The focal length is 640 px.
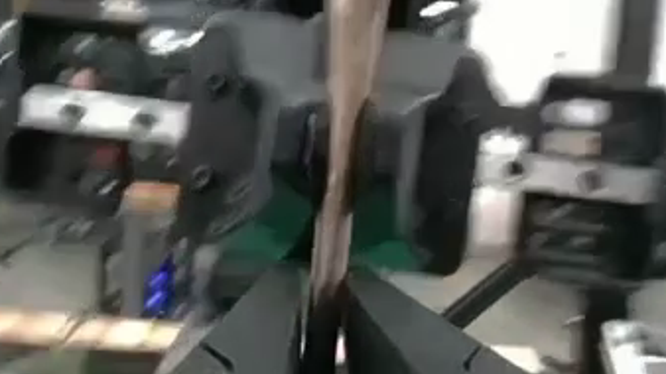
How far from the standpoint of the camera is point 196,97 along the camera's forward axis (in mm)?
163

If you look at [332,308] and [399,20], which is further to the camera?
[399,20]

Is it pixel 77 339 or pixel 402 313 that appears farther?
pixel 77 339

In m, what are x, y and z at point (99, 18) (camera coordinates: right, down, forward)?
(-0.064, -0.046, 0.169)

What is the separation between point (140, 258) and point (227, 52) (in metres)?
1.978

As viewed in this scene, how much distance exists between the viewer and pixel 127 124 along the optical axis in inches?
6.63

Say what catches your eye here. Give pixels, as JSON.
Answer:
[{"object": "fork", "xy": [357, 40]}]

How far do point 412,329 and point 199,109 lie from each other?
0.098 metres

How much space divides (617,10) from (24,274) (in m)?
3.465

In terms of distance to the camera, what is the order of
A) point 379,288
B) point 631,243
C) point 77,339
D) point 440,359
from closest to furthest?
point 440,359
point 379,288
point 631,243
point 77,339

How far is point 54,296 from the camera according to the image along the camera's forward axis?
3.108 meters

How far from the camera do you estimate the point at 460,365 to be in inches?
2.82

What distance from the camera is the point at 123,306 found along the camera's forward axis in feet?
6.794

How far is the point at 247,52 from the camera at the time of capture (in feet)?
0.496

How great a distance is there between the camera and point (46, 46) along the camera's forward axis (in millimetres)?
167

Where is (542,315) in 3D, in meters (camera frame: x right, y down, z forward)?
(1.034, 0.646, 3.331)

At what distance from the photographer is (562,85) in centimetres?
17.9
